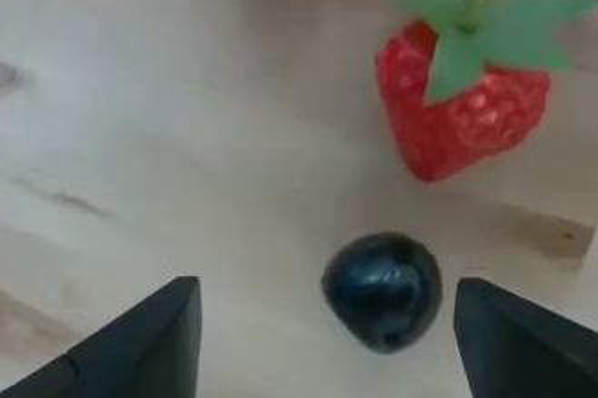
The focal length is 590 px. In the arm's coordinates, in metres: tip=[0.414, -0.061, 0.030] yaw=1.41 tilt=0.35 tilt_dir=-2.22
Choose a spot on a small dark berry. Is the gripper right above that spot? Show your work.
Small dark berry: at (382, 289)
Going straight down, the gripper lands at: (365, 276)
Offset right in the picture ≈ 0.003 m
Offset up in the picture ≈ -0.002 m
Picture right, in the arm's axes = (cos(yaw), sin(yaw)) = (cos(1.41), sin(1.41)) = (0.160, 0.987)
Picture up, in the arm's axes = (-sin(yaw), cos(yaw)) = (-0.987, 0.160)
Move = offset right · picture right + offset up · picture up = 0.003 · (0.160, 0.987) + (-0.002) · (-0.987, 0.160) = (0.002, 0.003) m
Target = tip + move = (0.414, -0.061) + (0.002, 0.003) = (0.416, -0.058) m
Length of the move = √(0.002² + 0.003²) = 0.004 m
Lined up (within 0.02 m)? 0.004 < 0.02, so yes
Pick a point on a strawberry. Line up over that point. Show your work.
Strawberry: at (468, 88)
Going straight down, the gripper lands at: (365, 276)
Offset right in the picture ≈ 0.019 m
Offset up in the picture ≈ 0.040 m
Picture right, in the arm's axes = (cos(yaw), sin(yaw)) = (cos(1.41), sin(1.41)) = (0.160, 0.987)
Picture up, in the arm's axes = (-sin(yaw), cos(yaw)) = (-0.987, 0.160)
Move = offset right · picture right + offset up · picture up = 0.019 · (0.160, 0.987) + 0.040 · (-0.987, 0.160) = (-0.036, 0.025) m
Target = tip + move = (0.414, -0.061) + (-0.036, 0.025) = (0.378, -0.036) m
Length of the move = √((-0.036)² + 0.025²) = 0.044 m
Lined up to begin with (within 0.02 m)? 0.044 ≥ 0.02, so no
